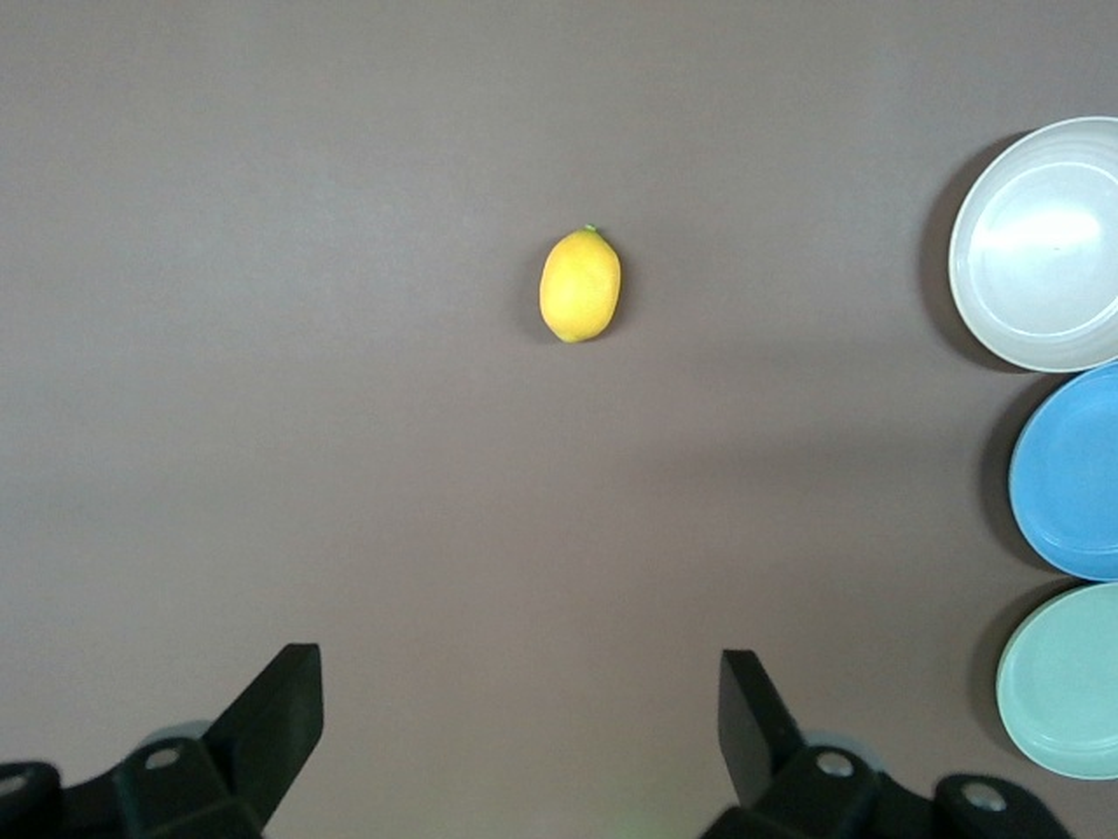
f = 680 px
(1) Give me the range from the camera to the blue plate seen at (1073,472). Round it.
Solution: Around 58 cm.
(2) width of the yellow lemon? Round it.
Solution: The yellow lemon: about 6 cm.
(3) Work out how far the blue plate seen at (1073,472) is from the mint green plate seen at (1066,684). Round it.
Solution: It comes to 20 cm.
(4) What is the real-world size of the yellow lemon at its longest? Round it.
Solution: I make the yellow lemon about 9 cm.
